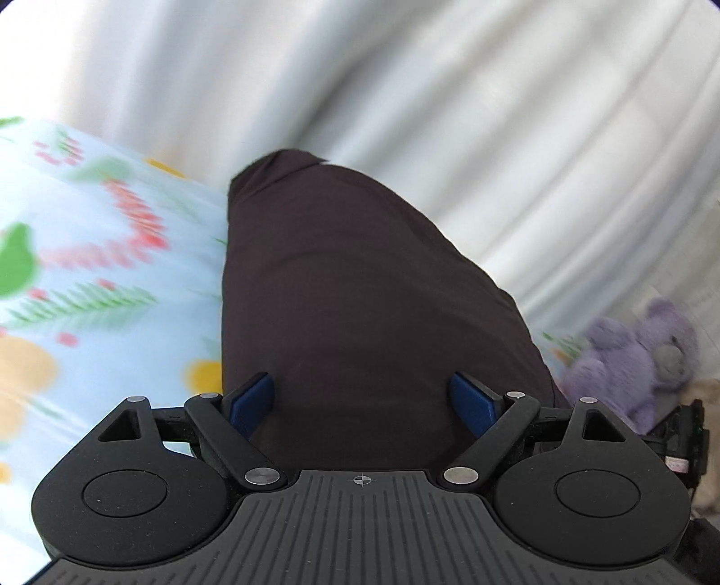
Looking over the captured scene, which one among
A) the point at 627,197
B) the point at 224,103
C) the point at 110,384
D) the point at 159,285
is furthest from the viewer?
the point at 627,197

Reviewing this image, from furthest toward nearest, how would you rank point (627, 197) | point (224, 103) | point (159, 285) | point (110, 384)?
1. point (627, 197)
2. point (224, 103)
3. point (159, 285)
4. point (110, 384)

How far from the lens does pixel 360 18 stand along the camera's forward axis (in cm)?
26.8

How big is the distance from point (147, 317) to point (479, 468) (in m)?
0.233

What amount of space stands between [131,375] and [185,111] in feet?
1.075

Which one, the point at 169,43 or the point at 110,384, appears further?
the point at 169,43

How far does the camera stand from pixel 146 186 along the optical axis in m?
0.295

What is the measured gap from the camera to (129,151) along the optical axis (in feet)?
1.044

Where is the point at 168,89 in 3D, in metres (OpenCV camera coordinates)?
(-0.235, -0.255, 0.296)

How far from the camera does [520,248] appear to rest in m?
0.545

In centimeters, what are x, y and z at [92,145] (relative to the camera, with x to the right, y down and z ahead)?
(-33.6, -19.4, 28.3)

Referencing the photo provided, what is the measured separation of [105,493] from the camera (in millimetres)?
44

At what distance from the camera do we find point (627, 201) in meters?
0.484

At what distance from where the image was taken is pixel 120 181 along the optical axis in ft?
0.902

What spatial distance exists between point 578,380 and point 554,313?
0.227 metres

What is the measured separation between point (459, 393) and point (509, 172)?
0.425m

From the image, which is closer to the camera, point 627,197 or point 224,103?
point 224,103

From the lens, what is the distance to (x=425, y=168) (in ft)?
1.423

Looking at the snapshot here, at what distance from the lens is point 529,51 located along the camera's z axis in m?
0.307

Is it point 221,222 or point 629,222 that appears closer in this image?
point 221,222

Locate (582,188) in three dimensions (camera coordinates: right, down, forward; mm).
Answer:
(377, -192, 465)

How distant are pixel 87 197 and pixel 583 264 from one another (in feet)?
2.612

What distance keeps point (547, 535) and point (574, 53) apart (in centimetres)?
53.9
